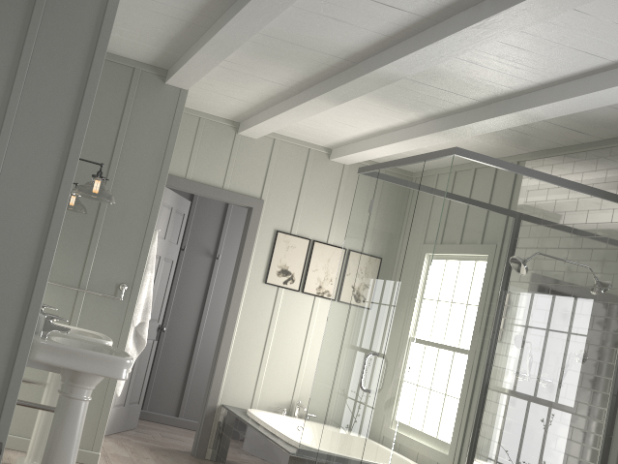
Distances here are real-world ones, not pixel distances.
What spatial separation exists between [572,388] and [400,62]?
1963 mm

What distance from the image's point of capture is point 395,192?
17.0 ft

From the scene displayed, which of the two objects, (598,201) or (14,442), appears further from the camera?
(14,442)

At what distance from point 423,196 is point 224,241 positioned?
395cm

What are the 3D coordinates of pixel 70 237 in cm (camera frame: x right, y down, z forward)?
(-163, 4, 571)

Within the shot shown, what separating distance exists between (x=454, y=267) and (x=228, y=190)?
9.72ft

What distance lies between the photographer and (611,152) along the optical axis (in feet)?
17.8

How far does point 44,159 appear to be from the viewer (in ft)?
13.0

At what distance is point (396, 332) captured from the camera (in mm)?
4745

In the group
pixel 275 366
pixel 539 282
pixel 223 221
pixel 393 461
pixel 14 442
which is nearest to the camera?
pixel 393 461

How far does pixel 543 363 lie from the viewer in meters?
4.79

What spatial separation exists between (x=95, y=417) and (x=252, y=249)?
2.09 metres

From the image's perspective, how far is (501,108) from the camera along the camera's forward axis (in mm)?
5087

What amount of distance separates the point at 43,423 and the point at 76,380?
0.93 metres

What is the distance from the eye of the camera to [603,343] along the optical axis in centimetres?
492

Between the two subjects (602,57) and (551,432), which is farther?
(551,432)

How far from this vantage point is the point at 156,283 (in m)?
7.33

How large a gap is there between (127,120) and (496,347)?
2.86m

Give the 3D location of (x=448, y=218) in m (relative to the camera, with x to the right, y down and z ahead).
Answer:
(0.71, -0.07, 4.61)

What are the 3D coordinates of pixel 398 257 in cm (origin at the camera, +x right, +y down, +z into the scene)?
(49, 14, 493)

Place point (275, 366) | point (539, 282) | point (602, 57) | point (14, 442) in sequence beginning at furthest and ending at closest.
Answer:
1. point (275, 366)
2. point (14, 442)
3. point (539, 282)
4. point (602, 57)

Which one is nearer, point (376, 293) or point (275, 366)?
point (376, 293)

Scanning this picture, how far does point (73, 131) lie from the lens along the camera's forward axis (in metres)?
4.02
